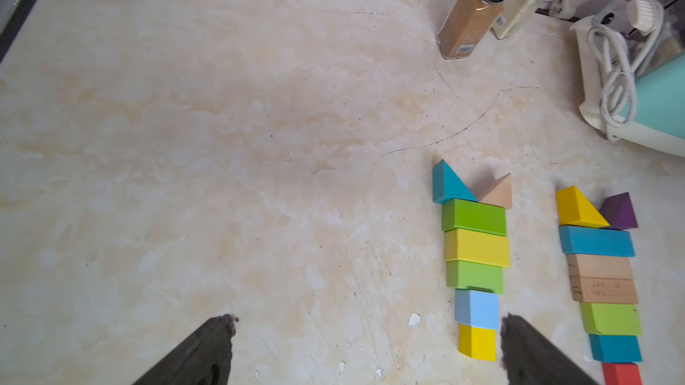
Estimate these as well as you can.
How much more must the gripper move forward for its fingers to be level with the red cube at column 623, row 380?
Answer: approx. 11.1 centimetres
How much more must the gripper move forward for its fingers to be level with the purple wedge at column 619, row 213?
Answer: approx. 22.6 centimetres
How much more must the gripper move forward for its fingers to be level with the yellow brick at column 477, row 247?
Answer: approx. 16.8 centimetres
How much more must the gripper move forward for its fingers to be level with the teal wedge at column 447, row 185?
Answer: approx. 20.8 centimetres
How much more must the gripper move forward for its fingers to be level with the shorter teal brick at column 614, row 348?
Answer: approx. 13.1 centimetres
How much more must the gripper move forward for its fingers to be level with the yellow wedge at column 576, row 208?
Answer: approx. 22.3 centimetres
